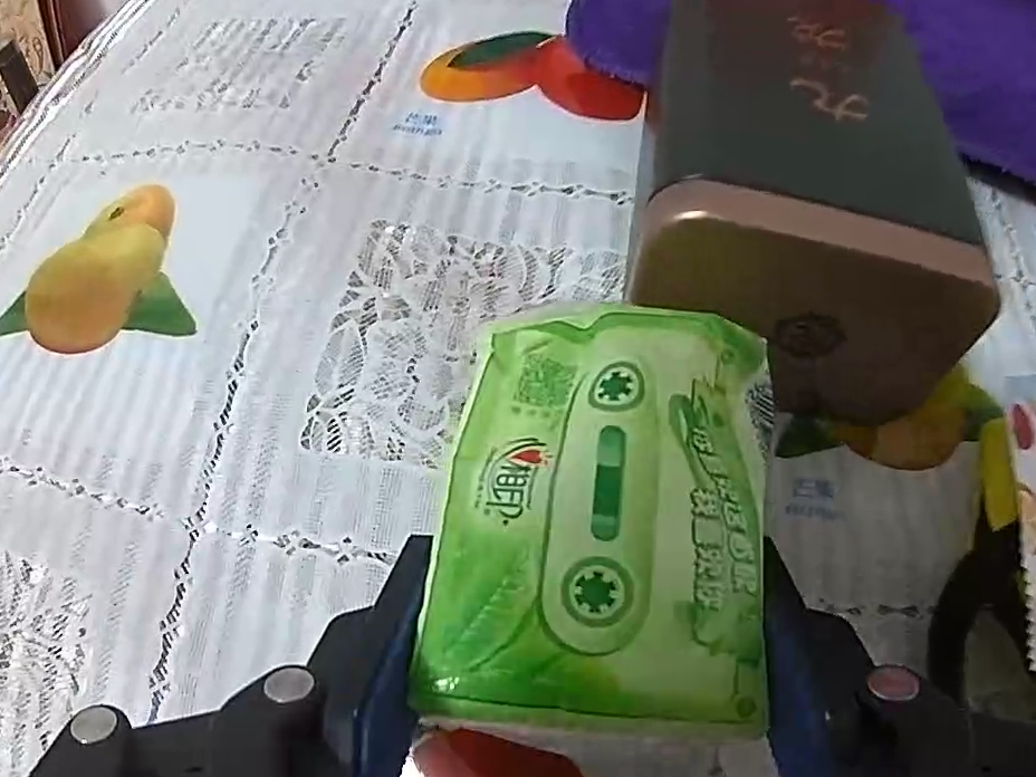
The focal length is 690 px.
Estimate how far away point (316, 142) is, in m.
0.208
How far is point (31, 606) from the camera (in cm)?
12.2
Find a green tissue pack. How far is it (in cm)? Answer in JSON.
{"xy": [601, 519], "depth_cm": 10.0}
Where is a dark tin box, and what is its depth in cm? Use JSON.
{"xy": [802, 174], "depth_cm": 13.1}
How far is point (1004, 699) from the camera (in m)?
0.137
